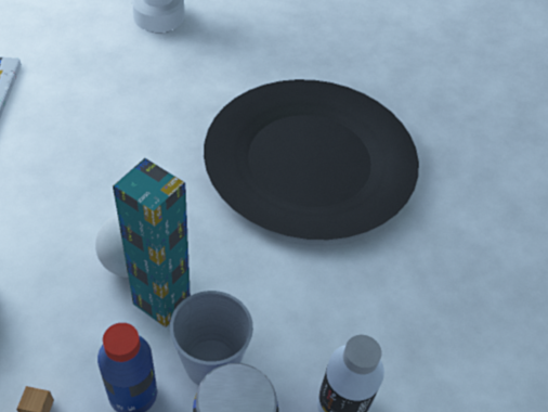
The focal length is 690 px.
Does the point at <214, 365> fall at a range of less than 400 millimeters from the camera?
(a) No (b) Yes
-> a
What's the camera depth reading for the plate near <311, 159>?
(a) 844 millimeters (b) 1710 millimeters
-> a
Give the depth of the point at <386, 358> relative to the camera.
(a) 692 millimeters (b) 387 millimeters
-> a
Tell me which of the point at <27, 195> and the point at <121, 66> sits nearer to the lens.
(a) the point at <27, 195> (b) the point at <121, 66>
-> a
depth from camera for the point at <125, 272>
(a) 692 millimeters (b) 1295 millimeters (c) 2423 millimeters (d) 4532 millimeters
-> a
